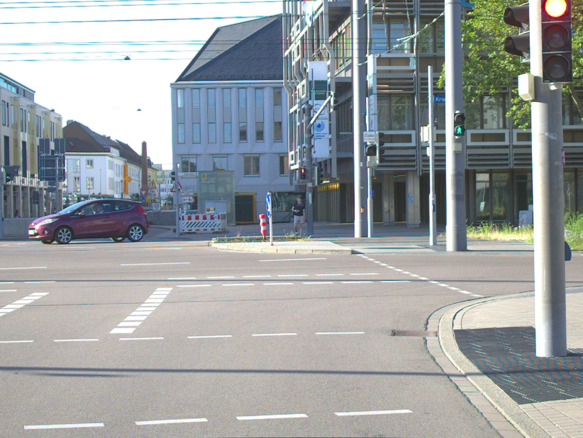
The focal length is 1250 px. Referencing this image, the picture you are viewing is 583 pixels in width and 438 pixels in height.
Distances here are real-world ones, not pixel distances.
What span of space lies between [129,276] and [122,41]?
40.7ft

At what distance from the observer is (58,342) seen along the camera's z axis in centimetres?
1285

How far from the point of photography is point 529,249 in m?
29.8

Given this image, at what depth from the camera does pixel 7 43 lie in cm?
3367

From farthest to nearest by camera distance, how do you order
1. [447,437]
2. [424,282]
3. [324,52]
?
[324,52], [424,282], [447,437]

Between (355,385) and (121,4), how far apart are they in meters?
25.6

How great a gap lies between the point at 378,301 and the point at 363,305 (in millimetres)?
762

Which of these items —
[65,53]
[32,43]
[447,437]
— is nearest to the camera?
[447,437]

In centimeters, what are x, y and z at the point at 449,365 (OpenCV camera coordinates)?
(142, 131, 1126)

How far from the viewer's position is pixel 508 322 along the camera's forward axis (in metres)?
14.5

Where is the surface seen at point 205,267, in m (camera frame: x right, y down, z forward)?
(-1.72, 0.96, 25.00)

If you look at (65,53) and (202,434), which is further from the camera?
(65,53)

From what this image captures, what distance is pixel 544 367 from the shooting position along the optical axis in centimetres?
1085

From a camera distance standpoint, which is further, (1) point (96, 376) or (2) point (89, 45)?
(2) point (89, 45)

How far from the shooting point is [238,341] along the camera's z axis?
12922mm

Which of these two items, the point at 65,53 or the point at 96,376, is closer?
the point at 96,376

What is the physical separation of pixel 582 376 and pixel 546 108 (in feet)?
173

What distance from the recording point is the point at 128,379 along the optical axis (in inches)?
406

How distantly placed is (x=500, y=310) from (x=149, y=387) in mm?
7239

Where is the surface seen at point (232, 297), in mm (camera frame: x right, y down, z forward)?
(-868, 1151, 18397)

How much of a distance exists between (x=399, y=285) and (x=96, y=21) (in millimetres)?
19272

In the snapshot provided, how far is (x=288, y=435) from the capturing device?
7981mm

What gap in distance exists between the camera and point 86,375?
34.6 feet
